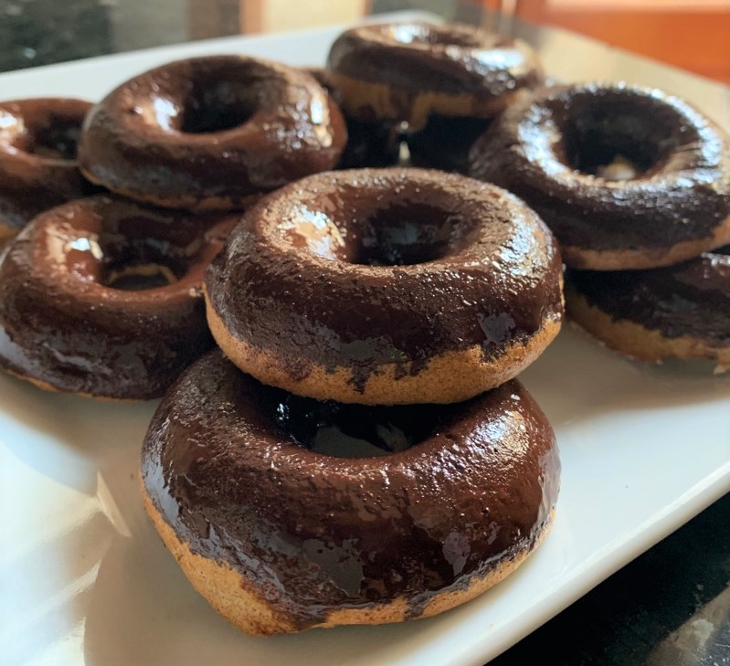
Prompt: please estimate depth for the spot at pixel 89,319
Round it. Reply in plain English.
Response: Looks like 0.28 m.

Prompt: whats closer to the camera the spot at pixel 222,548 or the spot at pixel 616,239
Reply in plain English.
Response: The closer one is the spot at pixel 222,548.

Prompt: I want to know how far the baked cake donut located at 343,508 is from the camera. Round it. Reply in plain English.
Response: It's 0.22 m away.

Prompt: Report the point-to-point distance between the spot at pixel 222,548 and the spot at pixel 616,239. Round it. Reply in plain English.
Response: 0.13 m

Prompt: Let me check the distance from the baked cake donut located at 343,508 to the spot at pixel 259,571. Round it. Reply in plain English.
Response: approx 0.02 m

